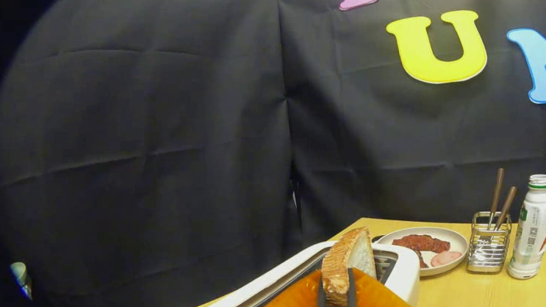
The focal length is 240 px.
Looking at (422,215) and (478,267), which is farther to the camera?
(422,215)

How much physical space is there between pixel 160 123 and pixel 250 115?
31.0cm

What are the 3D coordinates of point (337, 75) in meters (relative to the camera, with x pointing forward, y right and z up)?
(0.800, 0.213, 0.326)

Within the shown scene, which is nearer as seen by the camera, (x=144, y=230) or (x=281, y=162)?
(x=144, y=230)

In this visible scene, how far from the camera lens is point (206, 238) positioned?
0.68 m

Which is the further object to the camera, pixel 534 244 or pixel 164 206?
pixel 164 206

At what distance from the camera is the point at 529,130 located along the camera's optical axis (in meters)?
0.37

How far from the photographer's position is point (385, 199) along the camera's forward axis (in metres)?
0.69

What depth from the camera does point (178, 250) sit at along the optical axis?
2.042ft

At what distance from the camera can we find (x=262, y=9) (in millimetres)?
898

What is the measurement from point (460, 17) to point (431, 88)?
0.34 meters

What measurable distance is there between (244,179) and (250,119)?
232 millimetres

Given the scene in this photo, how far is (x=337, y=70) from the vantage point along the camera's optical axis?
80.0 cm

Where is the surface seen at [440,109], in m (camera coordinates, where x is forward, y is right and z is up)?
(0.563, 0.468, 0.161)

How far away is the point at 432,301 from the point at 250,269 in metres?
0.62

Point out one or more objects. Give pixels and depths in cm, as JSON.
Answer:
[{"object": "green cap", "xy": [539, 183], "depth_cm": 17.6}, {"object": "pale plate", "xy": [450, 258], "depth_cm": 31.0}, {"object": "white toaster", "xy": [402, 269], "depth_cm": 14.8}, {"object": "metal holder", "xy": [488, 247], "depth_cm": 24.6}, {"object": "wooden counter", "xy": [486, 306], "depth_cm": 16.5}]

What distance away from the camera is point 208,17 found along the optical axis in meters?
0.74

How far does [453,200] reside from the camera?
1.749 feet
